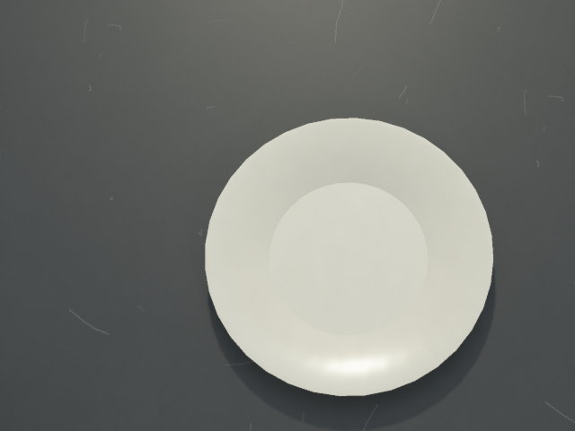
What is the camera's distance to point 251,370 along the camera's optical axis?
0.59 meters

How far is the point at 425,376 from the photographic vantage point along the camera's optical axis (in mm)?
581

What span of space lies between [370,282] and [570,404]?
0.389 feet

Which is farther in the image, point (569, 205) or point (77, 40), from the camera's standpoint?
point (77, 40)

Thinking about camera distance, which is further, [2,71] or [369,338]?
[2,71]

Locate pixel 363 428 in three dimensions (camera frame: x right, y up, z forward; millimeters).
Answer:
(39, -109, 576)

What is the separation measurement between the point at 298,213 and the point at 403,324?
8.3 cm

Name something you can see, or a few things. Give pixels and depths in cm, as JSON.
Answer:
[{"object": "plate", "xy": [349, 257], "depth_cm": 59.8}]

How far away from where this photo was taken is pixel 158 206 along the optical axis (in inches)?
24.34

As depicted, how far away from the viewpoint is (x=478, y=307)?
1.884 feet

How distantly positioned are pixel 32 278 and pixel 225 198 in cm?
11.4

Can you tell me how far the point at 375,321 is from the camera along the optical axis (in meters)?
0.59

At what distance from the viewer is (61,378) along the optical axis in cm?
59.3

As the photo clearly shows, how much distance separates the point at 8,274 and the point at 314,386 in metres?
0.18

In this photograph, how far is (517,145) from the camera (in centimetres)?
61.5

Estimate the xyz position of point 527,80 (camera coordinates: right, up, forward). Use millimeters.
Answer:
(133, 75, 626)

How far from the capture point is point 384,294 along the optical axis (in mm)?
591
